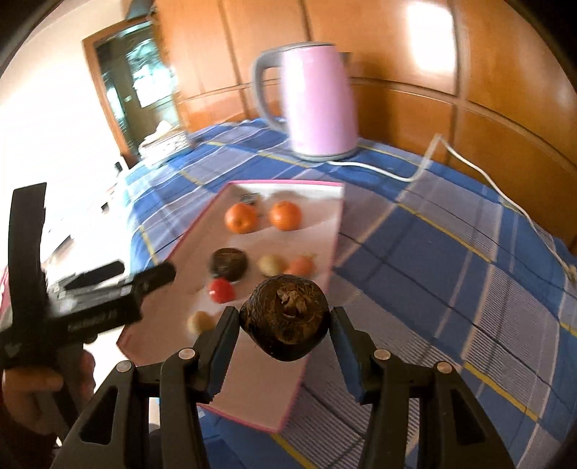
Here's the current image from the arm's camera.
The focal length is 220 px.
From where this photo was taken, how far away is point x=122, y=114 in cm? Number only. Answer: 263.3
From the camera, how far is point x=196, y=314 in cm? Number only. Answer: 19.4
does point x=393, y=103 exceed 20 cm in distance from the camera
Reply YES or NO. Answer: YES
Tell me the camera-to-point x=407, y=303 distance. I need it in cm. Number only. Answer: 19.5
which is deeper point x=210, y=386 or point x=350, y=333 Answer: point x=350, y=333
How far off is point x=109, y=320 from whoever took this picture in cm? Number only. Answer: 10.2
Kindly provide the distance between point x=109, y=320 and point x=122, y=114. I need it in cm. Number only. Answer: 454.8
